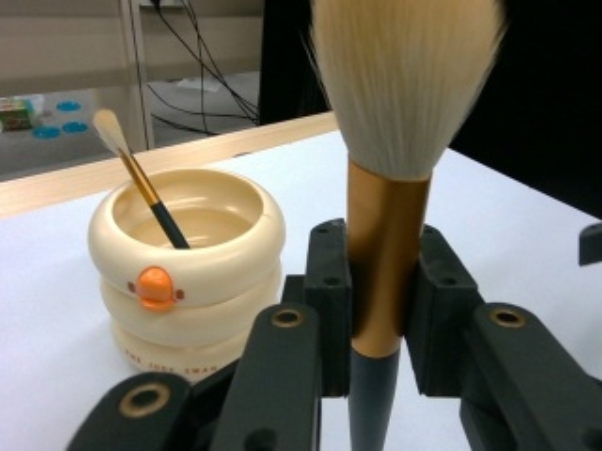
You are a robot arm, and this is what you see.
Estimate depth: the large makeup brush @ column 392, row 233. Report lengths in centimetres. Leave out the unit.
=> 8
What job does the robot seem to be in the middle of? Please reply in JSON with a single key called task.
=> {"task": "putting makeup brushes into a cup"}
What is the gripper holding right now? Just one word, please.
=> Brush
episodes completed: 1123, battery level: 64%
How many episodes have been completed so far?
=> So far, 1123 episodes have been completed.
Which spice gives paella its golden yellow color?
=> Saffron
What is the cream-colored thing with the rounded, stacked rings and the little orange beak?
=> It is a round cup or pot with a bird face on it, being used as a holder.
